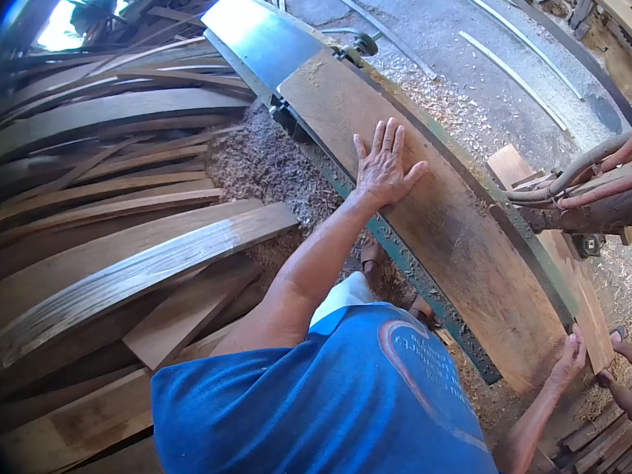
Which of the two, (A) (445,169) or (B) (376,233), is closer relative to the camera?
(A) (445,169)

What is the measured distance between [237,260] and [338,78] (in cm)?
105.1

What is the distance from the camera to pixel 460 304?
1.407 feet

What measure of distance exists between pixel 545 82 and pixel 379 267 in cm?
143.4

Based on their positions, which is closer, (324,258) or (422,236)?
(324,258)

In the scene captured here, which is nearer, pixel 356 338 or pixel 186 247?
pixel 356 338

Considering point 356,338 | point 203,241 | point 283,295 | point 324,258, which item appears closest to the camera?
point 356,338

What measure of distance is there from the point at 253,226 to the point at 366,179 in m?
0.896

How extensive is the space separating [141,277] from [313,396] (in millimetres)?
955

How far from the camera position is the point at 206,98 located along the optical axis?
1434mm

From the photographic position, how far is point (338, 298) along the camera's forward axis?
697 millimetres

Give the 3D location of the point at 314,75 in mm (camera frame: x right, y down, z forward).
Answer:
(-19, -388, 565)

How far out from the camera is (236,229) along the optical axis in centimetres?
121.6

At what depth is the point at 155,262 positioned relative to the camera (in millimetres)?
923

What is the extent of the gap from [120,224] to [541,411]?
1.608m

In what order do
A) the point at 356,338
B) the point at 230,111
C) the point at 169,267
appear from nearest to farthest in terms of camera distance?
the point at 356,338, the point at 169,267, the point at 230,111

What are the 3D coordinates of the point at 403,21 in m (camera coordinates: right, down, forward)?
(0.491, -1.413, 1.252)

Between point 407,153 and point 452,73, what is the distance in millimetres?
1158

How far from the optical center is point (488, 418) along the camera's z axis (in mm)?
1077

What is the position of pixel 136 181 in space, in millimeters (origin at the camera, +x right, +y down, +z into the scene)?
(-962, -289, 1161)

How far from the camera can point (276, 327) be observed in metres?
0.252

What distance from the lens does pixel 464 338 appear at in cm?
51.3

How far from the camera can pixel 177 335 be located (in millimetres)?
816
